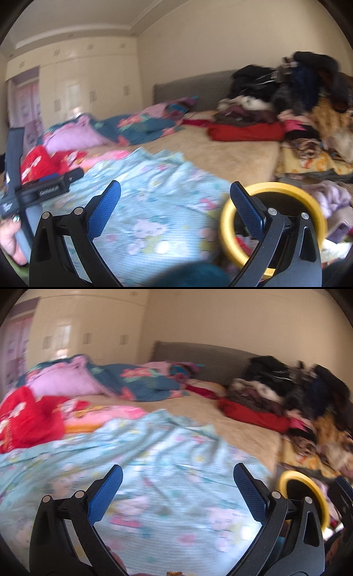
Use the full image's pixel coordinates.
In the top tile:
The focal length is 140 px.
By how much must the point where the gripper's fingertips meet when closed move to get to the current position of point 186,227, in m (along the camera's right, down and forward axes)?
(0.024, 0.149, 0.132)

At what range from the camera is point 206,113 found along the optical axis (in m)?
1.47

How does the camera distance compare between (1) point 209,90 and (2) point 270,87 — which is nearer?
(2) point 270,87

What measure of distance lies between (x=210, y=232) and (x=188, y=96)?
5.905ft

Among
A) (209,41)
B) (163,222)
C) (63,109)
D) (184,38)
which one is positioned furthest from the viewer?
(63,109)

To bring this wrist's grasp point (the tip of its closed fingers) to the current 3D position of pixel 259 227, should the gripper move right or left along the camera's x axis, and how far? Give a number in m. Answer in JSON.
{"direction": "right", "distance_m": 0.053}

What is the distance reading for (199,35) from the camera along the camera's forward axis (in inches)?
60.28

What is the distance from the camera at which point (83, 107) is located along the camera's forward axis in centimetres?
221.4

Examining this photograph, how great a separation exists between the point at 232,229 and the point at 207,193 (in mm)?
151

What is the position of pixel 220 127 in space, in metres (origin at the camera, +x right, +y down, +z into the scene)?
(0.291, -0.114, 0.836)

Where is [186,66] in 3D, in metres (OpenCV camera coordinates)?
(0.170, -1.270, 1.924)

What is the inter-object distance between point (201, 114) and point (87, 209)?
1.53 meters

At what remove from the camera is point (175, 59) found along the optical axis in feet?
6.66

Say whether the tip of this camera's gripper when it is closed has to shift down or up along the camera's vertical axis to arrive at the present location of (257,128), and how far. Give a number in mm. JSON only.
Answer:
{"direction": "up", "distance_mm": 137}

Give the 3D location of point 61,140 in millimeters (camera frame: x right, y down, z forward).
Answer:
(-1036, -43, 910)

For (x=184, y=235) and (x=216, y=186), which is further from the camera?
(x=216, y=186)

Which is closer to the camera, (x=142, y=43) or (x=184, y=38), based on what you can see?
(x=184, y=38)

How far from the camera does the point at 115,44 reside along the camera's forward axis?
229.2 centimetres

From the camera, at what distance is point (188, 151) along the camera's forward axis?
2.412ft

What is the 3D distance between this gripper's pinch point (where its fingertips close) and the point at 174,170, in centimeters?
36.7

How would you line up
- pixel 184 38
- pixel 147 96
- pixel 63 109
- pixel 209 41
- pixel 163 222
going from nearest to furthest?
pixel 163 222
pixel 209 41
pixel 184 38
pixel 63 109
pixel 147 96

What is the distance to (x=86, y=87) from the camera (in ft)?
7.05

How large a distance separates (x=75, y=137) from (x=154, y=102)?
1646 millimetres

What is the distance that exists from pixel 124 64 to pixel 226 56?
7.625ft

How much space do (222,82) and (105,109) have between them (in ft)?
7.72

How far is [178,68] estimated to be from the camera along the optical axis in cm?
205.0

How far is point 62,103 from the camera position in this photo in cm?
187.0
